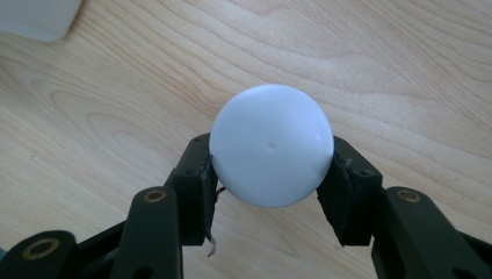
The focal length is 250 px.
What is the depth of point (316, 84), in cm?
15.8
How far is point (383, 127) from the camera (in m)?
0.159
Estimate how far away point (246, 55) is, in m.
0.159
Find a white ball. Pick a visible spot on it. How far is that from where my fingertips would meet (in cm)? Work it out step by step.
Where the fingertips would meet: pixel (265, 154), depth ≈ 11.2 cm
White ball: pixel (272, 135), depth ≈ 8.2 cm
Ahead = object depth − fingertip depth = 8.2 − 11.2 = -3.0 cm
Right of the fingertips ≈ 0.0 cm
Down from the fingertips ≈ -0.8 cm
Distance = √(ahead² + right² + down²) = √((-3.0)² + 0.0² + (-0.8)²) = 3.1 cm
